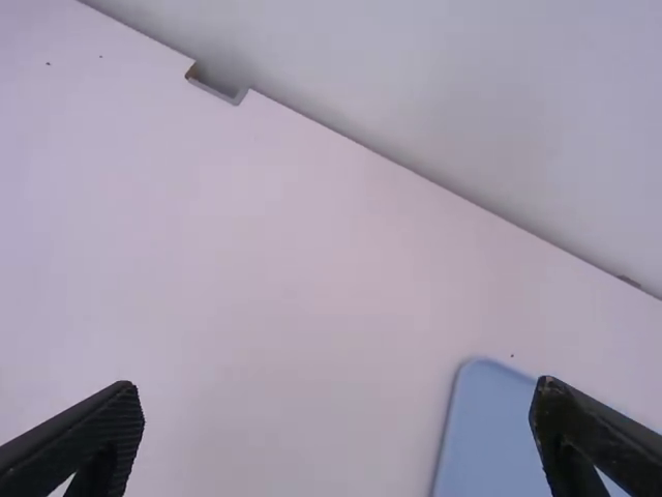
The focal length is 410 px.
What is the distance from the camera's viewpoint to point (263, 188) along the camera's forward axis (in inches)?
16.33

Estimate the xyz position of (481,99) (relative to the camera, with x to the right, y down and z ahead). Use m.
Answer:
(0.149, -0.153, 0.403)

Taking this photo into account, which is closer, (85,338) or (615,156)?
(85,338)

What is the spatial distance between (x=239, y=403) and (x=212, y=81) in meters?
0.368

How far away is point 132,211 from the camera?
36.6 cm

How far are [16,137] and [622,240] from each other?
2.160ft

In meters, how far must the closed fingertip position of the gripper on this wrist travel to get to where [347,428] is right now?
0.282

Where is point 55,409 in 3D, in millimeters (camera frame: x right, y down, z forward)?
(-204, 115, 295)

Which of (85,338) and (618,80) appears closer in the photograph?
(85,338)

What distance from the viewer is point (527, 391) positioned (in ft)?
1.355

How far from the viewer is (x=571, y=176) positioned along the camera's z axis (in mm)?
441

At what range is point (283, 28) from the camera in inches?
16.15

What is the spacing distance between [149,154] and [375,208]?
23.7 cm

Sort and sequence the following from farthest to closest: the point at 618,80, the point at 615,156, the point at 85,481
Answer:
1. the point at 615,156
2. the point at 618,80
3. the point at 85,481

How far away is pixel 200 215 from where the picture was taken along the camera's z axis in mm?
384

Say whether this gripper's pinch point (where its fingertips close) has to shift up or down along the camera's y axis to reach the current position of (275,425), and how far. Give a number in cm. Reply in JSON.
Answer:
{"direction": "down", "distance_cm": 10.8}

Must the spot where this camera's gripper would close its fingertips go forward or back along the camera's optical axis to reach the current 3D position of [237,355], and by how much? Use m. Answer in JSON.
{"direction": "forward", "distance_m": 0.252}

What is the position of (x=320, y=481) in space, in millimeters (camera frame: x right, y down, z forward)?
(-10, 187, 329)

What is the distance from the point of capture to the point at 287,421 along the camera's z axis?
339 millimetres

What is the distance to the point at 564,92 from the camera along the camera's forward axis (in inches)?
14.54

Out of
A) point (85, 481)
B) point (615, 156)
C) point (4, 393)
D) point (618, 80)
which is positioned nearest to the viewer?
point (85, 481)

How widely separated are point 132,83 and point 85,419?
43.0cm

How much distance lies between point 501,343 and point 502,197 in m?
0.182

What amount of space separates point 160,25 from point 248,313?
0.346m

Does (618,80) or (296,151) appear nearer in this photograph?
(618,80)

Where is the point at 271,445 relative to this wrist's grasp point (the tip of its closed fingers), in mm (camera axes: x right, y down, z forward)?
(-50, 122, 234)

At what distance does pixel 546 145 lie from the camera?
420 mm
